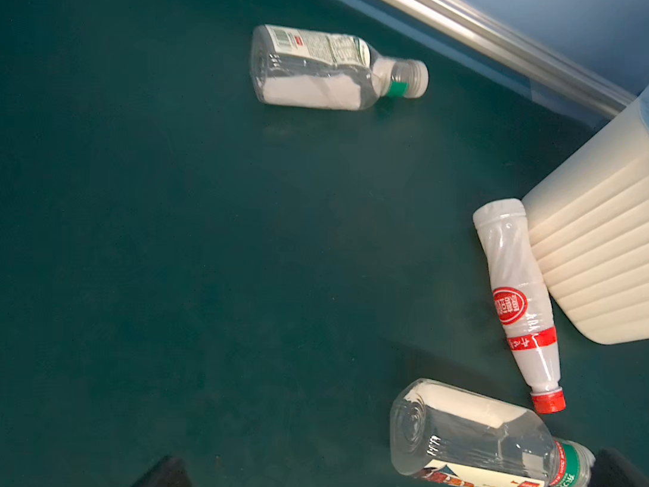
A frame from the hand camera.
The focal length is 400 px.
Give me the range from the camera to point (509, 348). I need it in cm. 40.2 cm
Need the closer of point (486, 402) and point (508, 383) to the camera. point (486, 402)
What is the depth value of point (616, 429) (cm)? 40.0 cm
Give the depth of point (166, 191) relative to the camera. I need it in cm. 37.4 cm
